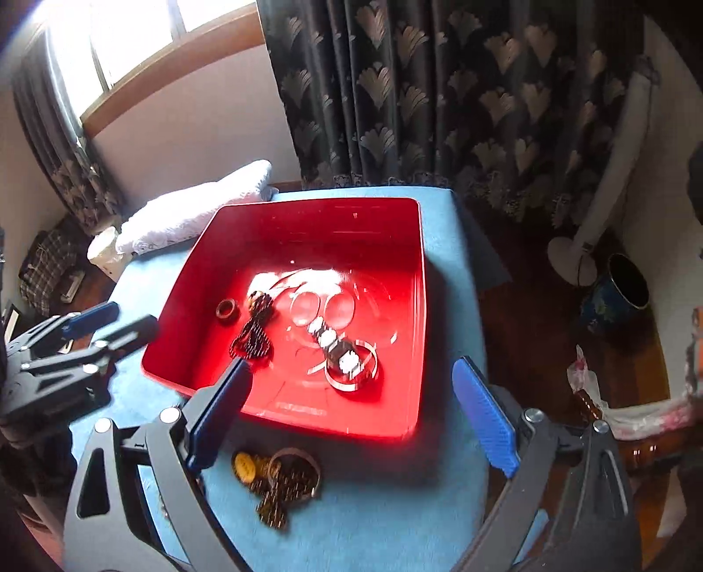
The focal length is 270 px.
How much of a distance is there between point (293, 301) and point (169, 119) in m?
1.17

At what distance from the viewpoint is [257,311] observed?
0.27 m

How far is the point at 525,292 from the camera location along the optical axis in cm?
83.9

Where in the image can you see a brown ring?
(227,309)

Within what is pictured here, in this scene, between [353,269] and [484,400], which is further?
[353,269]

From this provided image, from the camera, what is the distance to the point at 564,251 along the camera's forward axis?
87.2cm

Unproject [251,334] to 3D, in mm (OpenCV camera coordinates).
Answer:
(-105, 48, 264)

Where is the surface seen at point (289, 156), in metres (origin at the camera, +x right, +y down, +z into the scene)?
(-0.253, -0.529, 0.971)

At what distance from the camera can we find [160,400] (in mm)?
235

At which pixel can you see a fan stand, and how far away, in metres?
(576, 255), 0.782 metres

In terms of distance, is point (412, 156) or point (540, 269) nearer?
point (412, 156)

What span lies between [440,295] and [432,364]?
75mm

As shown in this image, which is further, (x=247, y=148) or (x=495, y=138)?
(x=247, y=148)

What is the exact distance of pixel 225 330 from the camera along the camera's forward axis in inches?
11.08

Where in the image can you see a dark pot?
[620,291]

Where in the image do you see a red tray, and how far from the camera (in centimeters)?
(422,308), 20.5 centimeters

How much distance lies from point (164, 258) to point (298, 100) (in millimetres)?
686

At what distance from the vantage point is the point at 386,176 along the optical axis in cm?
85.0

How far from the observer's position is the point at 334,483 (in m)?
0.18

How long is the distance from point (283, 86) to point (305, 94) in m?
0.10

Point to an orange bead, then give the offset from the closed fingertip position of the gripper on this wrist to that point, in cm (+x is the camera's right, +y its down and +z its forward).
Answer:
(245, 468), offset (-9.7, 12.4, 5.9)

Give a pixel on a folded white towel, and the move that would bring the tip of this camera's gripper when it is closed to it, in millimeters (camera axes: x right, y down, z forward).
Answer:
(193, 211), offset (-254, -159, 234)

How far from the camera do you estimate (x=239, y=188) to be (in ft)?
1.20
